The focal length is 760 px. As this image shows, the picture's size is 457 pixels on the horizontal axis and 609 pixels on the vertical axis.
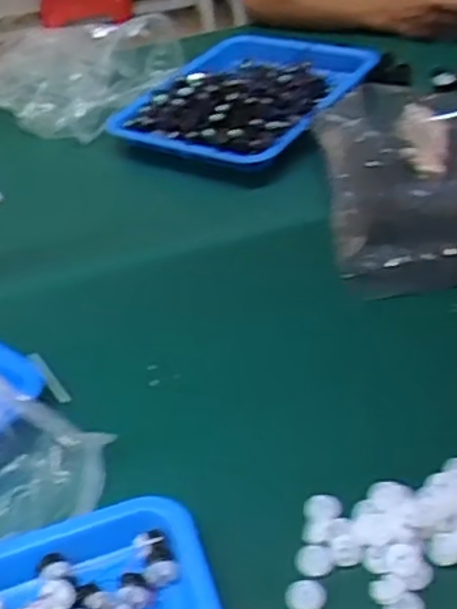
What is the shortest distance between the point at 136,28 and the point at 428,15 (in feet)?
1.51

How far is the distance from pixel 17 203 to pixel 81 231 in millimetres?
129

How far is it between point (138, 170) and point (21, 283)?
0.813 feet

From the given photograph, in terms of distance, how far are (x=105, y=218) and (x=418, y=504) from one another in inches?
21.49

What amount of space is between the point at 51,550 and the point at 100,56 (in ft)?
2.95

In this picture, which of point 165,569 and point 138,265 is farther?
point 138,265

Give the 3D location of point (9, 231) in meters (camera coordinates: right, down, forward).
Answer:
(-0.269, -0.090, 0.942)

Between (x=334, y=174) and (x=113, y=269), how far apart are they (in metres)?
0.28

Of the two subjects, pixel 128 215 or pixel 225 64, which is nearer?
pixel 128 215

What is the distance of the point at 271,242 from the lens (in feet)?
2.78

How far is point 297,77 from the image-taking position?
3.595 ft

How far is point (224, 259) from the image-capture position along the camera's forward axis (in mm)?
832

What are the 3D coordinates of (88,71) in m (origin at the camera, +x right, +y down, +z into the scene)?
(-0.210, -0.349, 1.155)

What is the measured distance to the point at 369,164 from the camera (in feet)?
2.89

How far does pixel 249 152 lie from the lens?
0.95 meters

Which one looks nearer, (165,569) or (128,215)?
(165,569)

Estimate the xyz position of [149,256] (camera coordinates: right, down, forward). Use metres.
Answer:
(-0.087, -0.054, 0.847)

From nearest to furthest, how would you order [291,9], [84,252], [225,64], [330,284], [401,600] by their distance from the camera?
[401,600] → [330,284] → [84,252] → [225,64] → [291,9]

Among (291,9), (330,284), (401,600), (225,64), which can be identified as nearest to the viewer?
(401,600)

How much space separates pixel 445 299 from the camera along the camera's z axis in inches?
28.97

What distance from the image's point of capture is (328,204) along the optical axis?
87.7cm

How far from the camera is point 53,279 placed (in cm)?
84.2

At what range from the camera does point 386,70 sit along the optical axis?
1.15 m
